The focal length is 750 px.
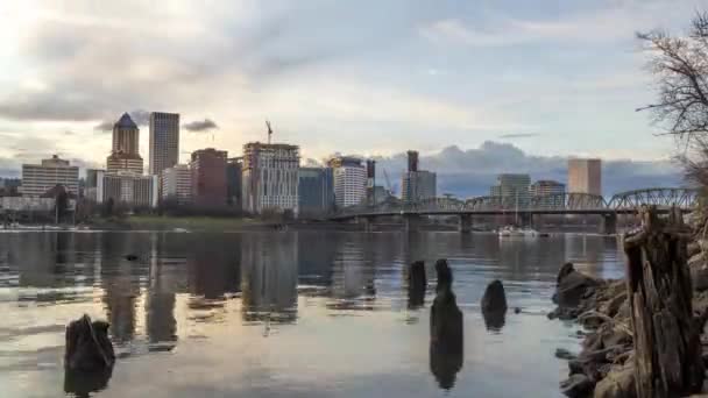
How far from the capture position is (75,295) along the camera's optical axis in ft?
140

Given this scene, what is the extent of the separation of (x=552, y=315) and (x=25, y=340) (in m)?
23.3

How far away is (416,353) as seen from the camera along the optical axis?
2652 cm

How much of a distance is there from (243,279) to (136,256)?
27.5 meters

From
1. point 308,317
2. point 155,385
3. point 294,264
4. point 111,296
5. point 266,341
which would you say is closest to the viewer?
point 155,385

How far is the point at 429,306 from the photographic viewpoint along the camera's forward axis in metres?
40.2

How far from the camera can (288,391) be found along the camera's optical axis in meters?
20.9

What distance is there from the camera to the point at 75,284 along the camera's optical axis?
49250mm

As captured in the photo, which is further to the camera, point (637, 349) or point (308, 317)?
point (308, 317)

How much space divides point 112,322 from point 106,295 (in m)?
11.4

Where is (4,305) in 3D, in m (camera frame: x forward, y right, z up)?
(37.75, -17.52, -5.33)

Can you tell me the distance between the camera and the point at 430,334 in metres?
29.5

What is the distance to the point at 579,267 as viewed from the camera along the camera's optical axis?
76.2 metres

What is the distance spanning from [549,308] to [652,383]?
81.1ft

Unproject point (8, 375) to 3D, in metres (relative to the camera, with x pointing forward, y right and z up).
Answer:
(22.14, -10.14, -5.18)

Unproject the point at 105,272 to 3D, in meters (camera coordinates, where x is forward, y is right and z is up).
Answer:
(59.88, -19.74, -5.87)

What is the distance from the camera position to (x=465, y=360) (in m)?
25.5

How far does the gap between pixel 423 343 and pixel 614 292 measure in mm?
10113

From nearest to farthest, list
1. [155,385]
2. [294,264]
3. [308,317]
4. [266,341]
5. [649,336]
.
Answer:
[649,336], [155,385], [266,341], [308,317], [294,264]

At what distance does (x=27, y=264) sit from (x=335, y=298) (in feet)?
124

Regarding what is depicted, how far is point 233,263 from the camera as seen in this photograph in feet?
251

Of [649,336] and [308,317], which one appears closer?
[649,336]

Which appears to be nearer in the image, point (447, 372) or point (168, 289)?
point (447, 372)
